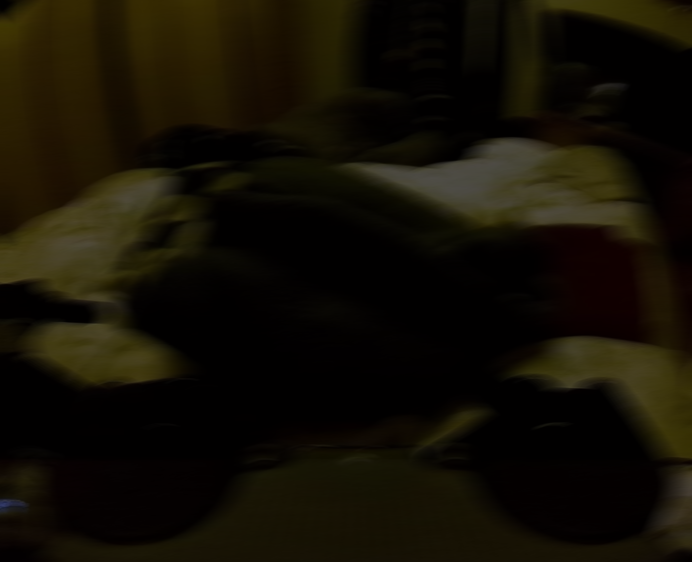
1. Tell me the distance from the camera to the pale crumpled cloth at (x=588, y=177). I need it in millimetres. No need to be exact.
621 millimetres
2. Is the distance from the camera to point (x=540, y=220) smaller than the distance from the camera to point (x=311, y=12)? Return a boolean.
true
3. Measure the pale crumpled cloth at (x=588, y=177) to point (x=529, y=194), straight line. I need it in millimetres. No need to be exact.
221 millimetres
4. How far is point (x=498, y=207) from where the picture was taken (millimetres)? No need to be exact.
492 millimetres
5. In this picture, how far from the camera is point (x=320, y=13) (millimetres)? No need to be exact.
2077 millimetres
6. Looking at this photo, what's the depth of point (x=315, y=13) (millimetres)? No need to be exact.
2097 millimetres
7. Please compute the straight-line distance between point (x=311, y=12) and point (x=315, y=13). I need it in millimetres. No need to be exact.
55 millimetres
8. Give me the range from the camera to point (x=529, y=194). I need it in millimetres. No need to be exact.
605 millimetres
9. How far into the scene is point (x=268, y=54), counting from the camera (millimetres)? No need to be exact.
1632 millimetres
